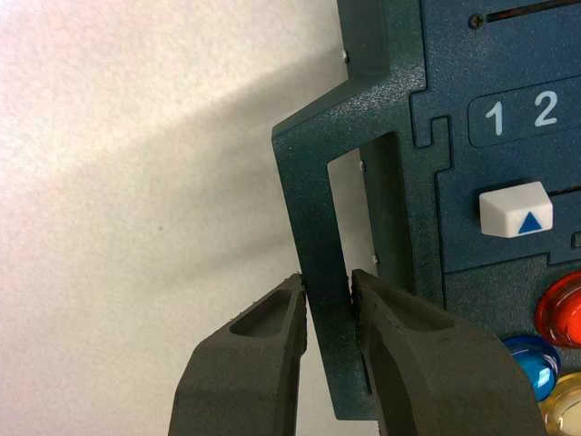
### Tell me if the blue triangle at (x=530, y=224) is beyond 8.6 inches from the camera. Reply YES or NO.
NO.

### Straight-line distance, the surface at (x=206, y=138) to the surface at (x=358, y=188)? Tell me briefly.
Around 3.3 inches.

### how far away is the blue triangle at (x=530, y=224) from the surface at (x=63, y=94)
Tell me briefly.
I get 8.2 inches.

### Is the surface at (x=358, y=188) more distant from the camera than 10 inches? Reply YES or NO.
NO.

